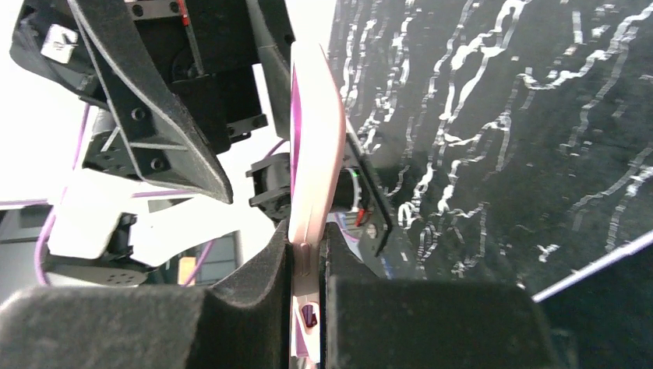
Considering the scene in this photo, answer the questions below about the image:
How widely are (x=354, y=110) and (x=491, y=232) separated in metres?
0.301

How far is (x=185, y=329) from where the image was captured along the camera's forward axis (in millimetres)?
31

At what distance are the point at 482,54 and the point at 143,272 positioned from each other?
1.541 ft

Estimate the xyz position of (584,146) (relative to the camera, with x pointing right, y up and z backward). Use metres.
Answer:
(0.138, 0.020, -0.179)

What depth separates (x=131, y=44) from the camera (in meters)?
0.160

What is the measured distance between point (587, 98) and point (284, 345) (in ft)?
0.646

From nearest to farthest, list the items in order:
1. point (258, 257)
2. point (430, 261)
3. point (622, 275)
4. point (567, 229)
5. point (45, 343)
point (45, 343), point (258, 257), point (622, 275), point (567, 229), point (430, 261)

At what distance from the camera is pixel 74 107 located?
0.608m

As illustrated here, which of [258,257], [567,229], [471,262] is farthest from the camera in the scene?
[471,262]

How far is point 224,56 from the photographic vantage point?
208mm

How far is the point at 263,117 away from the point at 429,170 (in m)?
0.165

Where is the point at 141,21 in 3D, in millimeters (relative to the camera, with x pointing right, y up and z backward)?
(-97, 86, -177)

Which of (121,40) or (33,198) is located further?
(33,198)

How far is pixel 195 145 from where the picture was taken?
0.157 metres

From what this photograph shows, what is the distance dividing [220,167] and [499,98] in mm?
192

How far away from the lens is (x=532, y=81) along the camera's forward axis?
8.14 inches

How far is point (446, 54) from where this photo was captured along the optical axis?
286 millimetres

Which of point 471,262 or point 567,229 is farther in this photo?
point 471,262

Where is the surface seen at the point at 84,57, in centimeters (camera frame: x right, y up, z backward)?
(-16.5, 8.6, -22.9)

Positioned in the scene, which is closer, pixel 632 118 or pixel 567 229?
pixel 632 118

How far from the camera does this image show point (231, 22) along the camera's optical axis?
0.206 m

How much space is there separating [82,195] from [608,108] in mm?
431

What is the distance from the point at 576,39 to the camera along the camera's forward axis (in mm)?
180
